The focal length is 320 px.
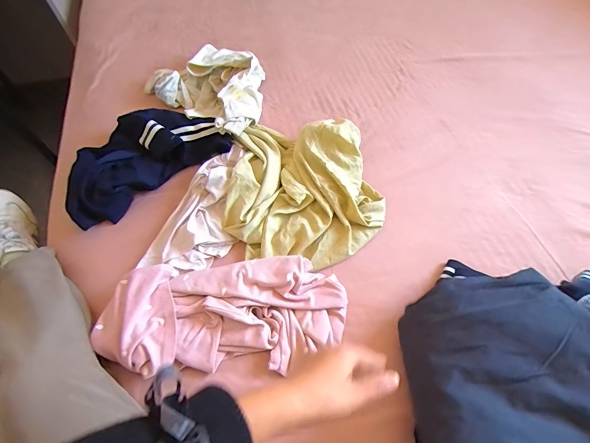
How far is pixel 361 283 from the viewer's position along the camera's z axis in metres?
0.57

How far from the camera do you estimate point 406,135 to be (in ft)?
2.48

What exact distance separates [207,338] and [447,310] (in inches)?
14.24

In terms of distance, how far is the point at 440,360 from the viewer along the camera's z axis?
40.4 centimetres

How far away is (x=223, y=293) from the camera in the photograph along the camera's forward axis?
0.52 m

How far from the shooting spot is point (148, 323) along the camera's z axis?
1.614 feet

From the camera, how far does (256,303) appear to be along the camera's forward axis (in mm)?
517

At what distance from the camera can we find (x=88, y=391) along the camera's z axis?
41.2 centimetres

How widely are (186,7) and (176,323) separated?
3.336 ft

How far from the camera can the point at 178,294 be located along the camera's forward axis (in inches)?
20.83

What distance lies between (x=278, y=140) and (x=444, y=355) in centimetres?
52.6

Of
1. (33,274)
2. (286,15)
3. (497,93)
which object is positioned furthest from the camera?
(286,15)

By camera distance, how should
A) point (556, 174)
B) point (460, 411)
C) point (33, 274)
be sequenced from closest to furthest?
point (460, 411) < point (33, 274) < point (556, 174)

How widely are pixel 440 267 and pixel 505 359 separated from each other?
8.54 inches

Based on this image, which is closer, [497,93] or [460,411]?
[460,411]

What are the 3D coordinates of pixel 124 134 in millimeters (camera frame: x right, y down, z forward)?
(-371, -190, 692)

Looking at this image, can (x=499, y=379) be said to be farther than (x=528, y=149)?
No

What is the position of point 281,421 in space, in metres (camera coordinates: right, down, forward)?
(-0.012, 0.173, 0.275)

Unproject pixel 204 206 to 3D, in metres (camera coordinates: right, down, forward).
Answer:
(-0.175, -0.029, 0.617)

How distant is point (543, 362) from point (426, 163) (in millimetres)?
438

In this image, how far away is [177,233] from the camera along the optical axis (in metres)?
0.59

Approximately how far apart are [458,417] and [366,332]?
0.19 meters

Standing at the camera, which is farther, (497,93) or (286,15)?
(286,15)
